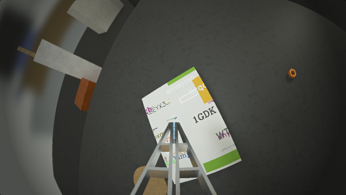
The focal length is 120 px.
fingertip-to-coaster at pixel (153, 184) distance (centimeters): 21.0
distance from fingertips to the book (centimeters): 9.8
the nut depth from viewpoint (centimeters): 16.0
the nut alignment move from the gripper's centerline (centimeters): right 24.1, then up 5.1
